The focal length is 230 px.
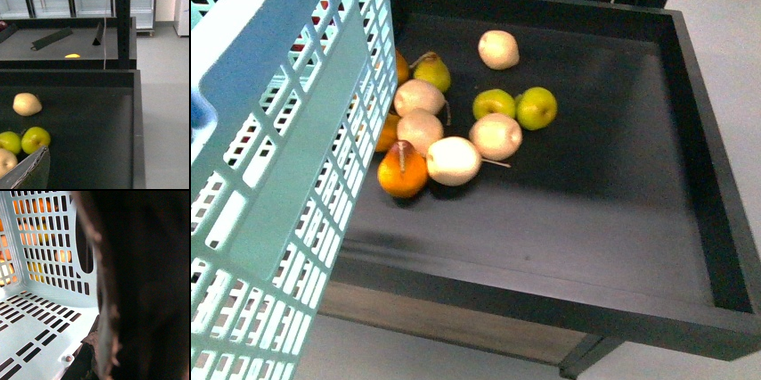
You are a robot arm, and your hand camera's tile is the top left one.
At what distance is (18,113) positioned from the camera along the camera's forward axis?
0.79m

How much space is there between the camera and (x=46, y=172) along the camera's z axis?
97 millimetres

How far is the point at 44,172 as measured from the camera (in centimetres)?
9.5

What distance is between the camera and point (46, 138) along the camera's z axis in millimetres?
638

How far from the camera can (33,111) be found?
2.545 feet
